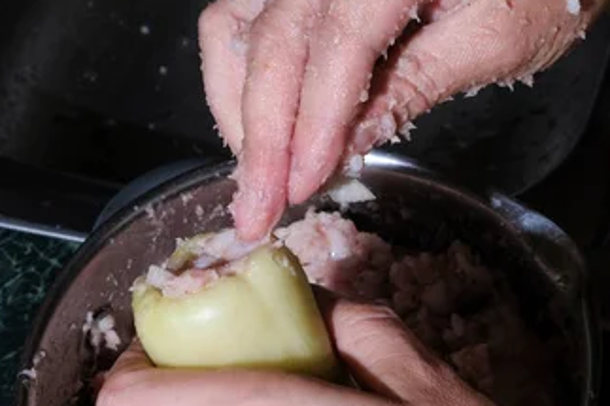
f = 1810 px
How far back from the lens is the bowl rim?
0.686 metres
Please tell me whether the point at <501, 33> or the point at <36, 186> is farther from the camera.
the point at <36, 186>
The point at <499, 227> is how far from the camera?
0.698 metres
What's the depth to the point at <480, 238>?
0.710 metres
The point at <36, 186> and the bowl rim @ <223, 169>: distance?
0.141 metres
